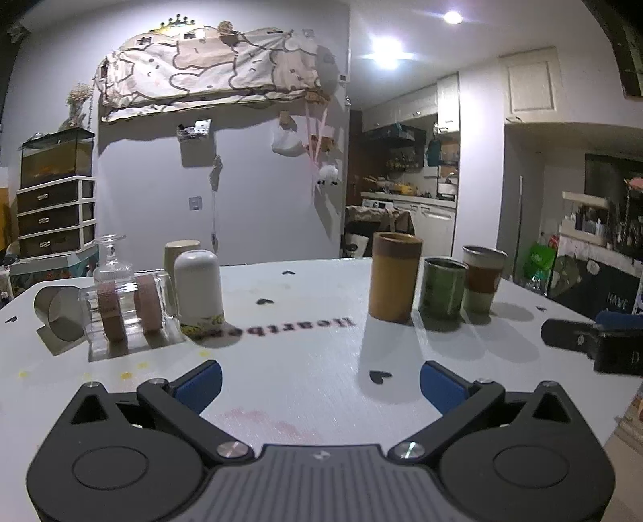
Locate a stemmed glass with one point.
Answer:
[113, 261]

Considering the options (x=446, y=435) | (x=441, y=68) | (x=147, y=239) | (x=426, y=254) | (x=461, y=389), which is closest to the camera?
(x=446, y=435)

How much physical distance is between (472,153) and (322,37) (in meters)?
1.282

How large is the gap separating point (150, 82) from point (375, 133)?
8.922 ft

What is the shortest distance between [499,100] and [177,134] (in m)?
1.855

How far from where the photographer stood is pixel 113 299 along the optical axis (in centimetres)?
30.1

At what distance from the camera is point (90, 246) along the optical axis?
0.941m

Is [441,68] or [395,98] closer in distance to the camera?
[441,68]

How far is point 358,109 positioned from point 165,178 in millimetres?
2898

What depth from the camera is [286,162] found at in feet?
3.973

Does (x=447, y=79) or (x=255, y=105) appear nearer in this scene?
(x=255, y=105)

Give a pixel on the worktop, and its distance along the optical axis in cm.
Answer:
(306, 361), 32.4 cm

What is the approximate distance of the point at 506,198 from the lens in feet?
5.139

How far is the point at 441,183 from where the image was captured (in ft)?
7.103

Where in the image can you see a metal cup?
(60, 311)

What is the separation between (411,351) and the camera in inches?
13.78

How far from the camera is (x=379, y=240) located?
0.404 meters

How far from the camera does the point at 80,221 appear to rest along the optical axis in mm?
834

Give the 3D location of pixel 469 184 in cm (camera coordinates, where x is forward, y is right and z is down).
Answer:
(182.6, 104.9, -76.7)

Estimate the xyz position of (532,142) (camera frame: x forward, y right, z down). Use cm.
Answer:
(149.7, 147.6, -104.9)
